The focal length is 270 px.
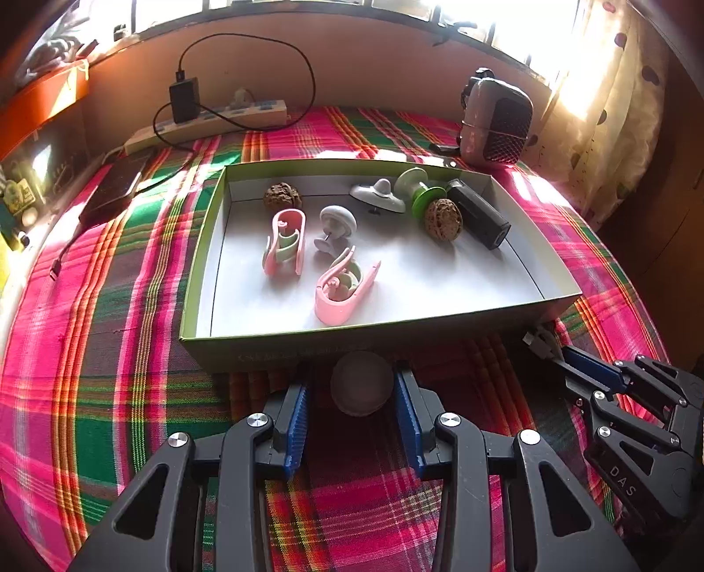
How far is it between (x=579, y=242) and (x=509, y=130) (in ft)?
0.568

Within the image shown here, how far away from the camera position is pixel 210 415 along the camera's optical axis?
0.357 ft

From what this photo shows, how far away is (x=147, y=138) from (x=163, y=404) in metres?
0.373

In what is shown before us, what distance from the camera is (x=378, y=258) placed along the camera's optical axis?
0.585ft

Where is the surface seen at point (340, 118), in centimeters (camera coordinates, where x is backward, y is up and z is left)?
(-36.7, 29.0, 1.9)

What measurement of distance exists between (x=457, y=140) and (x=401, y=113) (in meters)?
0.184

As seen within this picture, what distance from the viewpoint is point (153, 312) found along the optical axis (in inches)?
5.29

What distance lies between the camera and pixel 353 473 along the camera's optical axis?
4.07 inches

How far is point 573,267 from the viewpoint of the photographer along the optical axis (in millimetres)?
218

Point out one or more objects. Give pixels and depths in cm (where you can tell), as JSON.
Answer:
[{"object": "black charger", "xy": [184, 100], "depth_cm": 25.2}, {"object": "dark phone", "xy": [117, 187]}, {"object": "shallow cardboard box", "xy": [281, 341], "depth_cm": 10.2}, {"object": "grey round knob", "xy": [361, 383], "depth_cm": 11.3}, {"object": "black block", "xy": [479, 214], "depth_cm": 19.3}]

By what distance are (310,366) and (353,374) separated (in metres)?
0.019

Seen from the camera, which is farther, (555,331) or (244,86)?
(244,86)

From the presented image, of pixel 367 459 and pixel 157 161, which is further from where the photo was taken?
pixel 157 161

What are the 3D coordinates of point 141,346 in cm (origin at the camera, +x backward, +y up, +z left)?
(-12.1, -2.8, 12.3)

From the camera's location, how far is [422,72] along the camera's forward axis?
0.379m

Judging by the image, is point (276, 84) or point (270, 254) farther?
point (276, 84)

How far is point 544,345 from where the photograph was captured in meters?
0.142

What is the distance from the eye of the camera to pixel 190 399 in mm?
111
